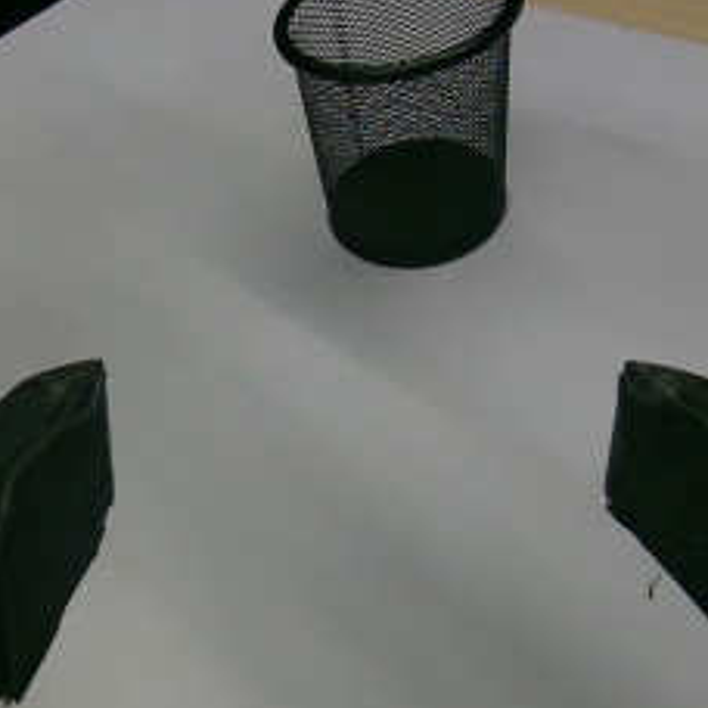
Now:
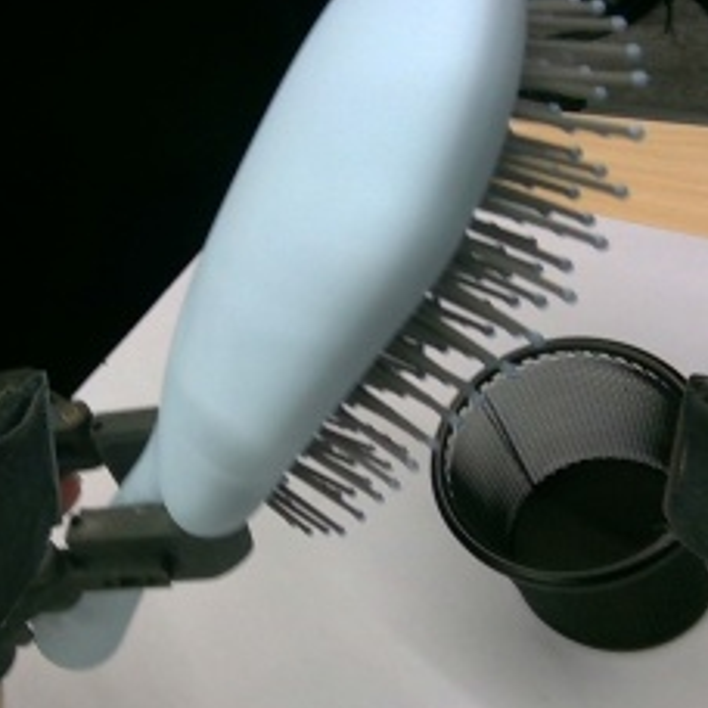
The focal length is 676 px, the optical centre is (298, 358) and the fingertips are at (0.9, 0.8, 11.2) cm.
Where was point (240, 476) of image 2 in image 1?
out of view
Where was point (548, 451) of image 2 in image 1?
[381, 124]
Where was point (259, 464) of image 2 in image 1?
out of view
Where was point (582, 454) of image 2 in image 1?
[411, 133]
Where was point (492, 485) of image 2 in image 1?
[323, 139]
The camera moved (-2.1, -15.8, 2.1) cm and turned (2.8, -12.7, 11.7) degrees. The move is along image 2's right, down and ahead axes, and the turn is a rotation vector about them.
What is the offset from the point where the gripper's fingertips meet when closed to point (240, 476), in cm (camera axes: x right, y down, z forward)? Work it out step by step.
Same point in image 1: out of view, so can't triangulate
Depth by eye ~ 12.1 cm
Right of the camera = (x - centre x) * depth / focal length = (240 - 298) * 12.1 / 676 = -1.0 cm
Down from the camera = (y - centre y) * depth / focal length = (476 - 358) * 12.1 / 676 = 2.1 cm
Offset = (right, down, depth) - fingertips = (-1.0, 2.1, 12.1) - (0.9, 0.8, 11.2) = (-1.9, 1.3, 0.9) cm
Would the fingertips close on that exact spot? maybe
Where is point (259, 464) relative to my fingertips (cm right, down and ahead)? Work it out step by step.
Same point in image 1: out of view, so can't triangulate
Depth by eye ~ 11.9 cm
Right of the camera = (x - centre x) * depth / focal length = (259 - 298) * 11.9 / 676 = -0.7 cm
Down from the camera = (y - centre y) * depth / focal length = (464 - 358) * 11.9 / 676 = 1.9 cm
Offset = (right, down, depth) - fingertips = (-0.7, 1.9, 11.9) - (0.9, 0.8, 11.2) = (-1.6, 1.1, 0.7) cm
Would the fingertips close on that exact spot? maybe
